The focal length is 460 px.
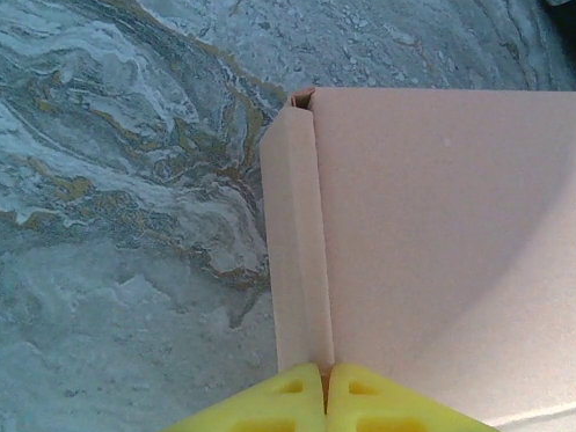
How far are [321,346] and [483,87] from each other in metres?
0.143

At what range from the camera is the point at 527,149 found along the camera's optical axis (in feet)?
0.376

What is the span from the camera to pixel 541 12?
21.3cm

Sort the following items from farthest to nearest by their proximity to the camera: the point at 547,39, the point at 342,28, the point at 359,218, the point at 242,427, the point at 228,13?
the point at 547,39 → the point at 342,28 → the point at 228,13 → the point at 359,218 → the point at 242,427

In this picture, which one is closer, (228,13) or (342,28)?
(228,13)

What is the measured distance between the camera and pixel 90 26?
110mm

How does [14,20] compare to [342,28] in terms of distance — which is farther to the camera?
[342,28]

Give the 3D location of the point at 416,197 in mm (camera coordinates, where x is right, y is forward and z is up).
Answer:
(29, 102, 4)

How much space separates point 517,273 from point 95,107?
0.111 m

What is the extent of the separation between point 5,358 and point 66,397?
1.5 cm

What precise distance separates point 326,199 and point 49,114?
0.065 m

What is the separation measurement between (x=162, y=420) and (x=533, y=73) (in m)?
0.209

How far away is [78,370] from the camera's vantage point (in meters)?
0.103

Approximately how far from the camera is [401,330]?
3.94 inches

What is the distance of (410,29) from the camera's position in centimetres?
16.5

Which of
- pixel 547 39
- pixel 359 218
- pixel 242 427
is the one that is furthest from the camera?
pixel 547 39

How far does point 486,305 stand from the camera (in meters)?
0.109

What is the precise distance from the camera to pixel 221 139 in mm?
124

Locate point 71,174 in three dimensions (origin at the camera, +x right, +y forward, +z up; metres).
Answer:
(-0.049, 0.105, 0.009)

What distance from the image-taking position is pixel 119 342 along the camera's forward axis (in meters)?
0.108

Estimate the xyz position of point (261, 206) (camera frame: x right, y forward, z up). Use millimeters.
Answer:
(-7, 129, 3)

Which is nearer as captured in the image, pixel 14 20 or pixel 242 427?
pixel 242 427

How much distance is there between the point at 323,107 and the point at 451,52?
0.107 m
